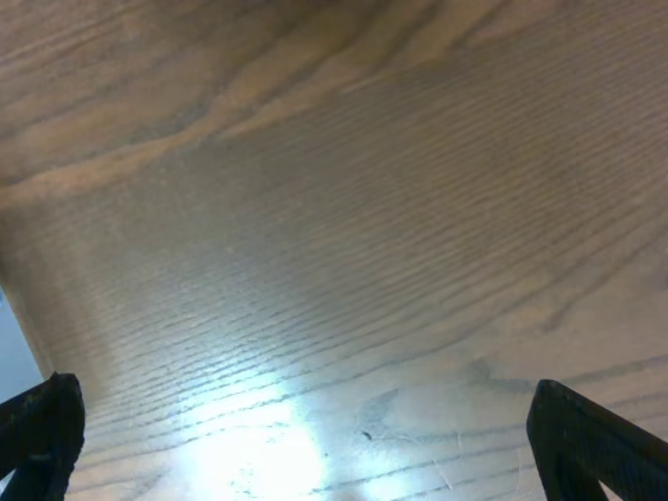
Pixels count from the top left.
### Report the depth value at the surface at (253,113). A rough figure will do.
26 centimeters.

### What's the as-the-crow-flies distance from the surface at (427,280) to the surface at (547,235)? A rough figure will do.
8 centimeters.

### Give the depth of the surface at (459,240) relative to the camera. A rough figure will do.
28 centimeters.

